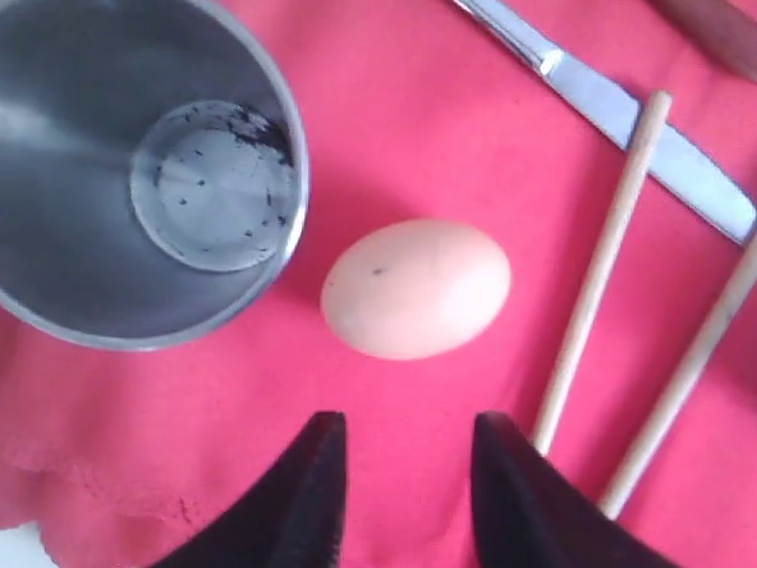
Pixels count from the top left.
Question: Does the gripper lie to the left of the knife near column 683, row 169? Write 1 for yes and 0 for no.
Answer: 1

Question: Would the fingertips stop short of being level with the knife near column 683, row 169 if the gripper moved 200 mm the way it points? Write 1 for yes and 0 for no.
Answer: 0

